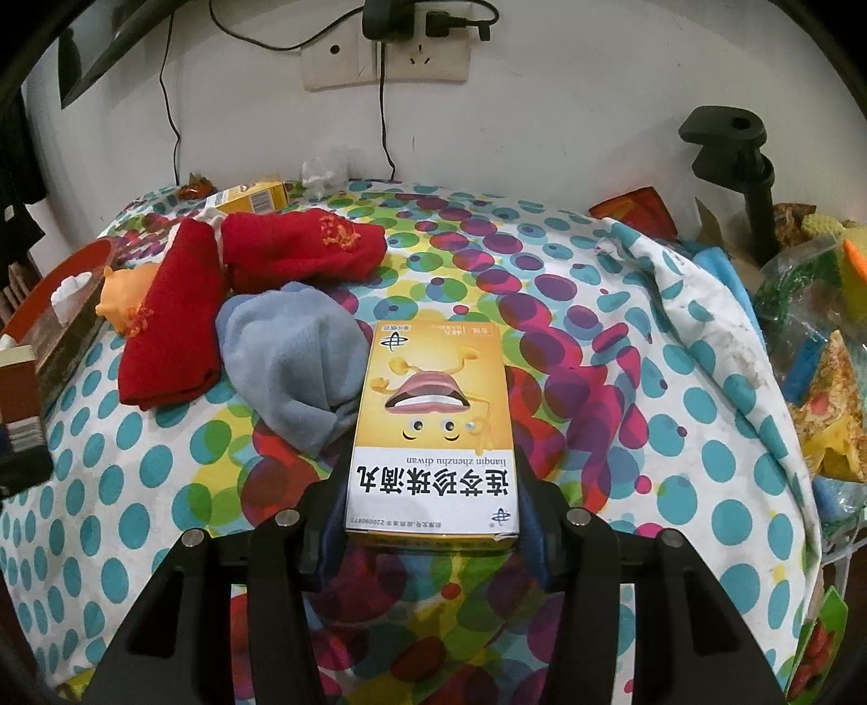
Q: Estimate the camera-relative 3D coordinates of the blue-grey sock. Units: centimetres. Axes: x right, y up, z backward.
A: -4.8, 0.0, -10.8
